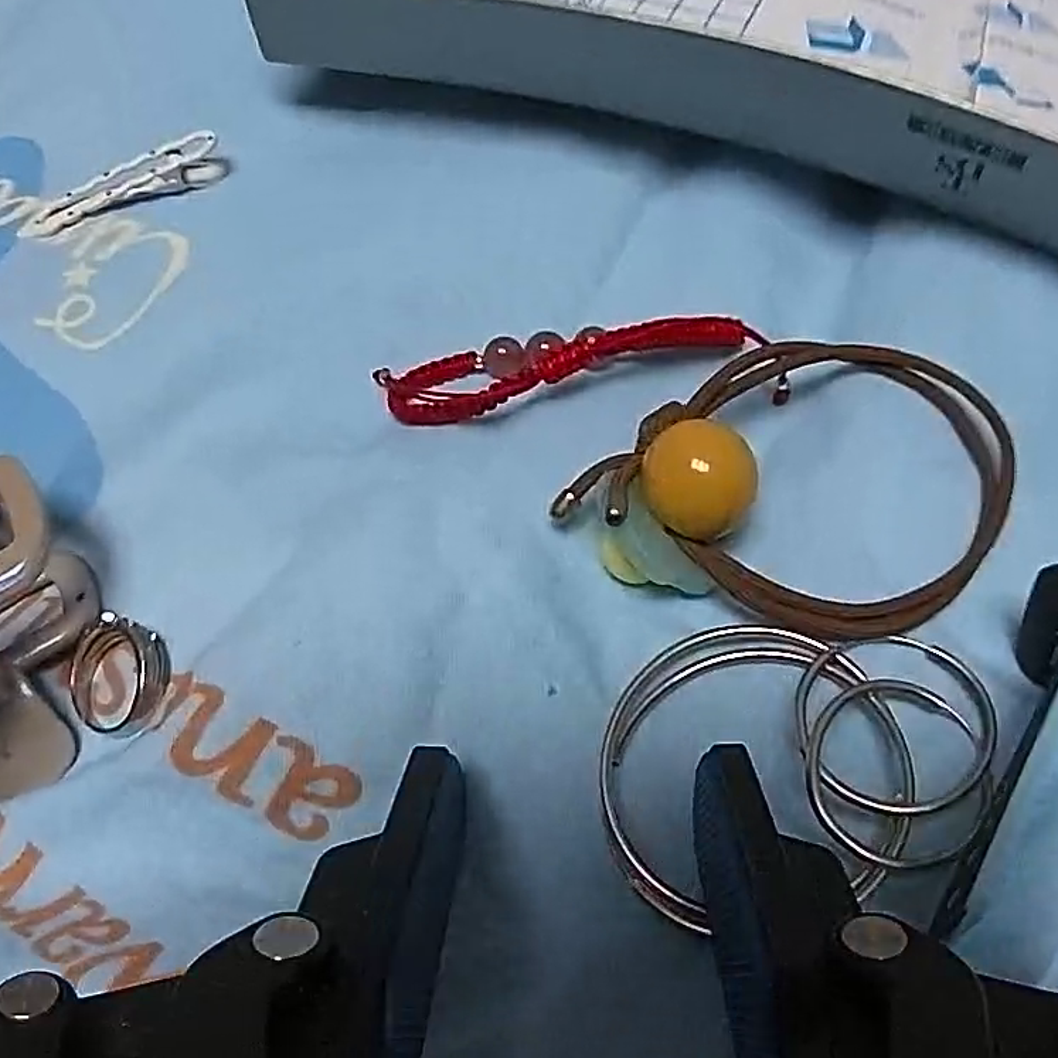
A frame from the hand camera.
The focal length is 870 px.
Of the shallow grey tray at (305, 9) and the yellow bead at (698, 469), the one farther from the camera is the shallow grey tray.
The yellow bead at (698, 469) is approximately 1.7 centimetres in width.
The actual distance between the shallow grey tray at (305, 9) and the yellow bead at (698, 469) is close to 15.5 centimetres.
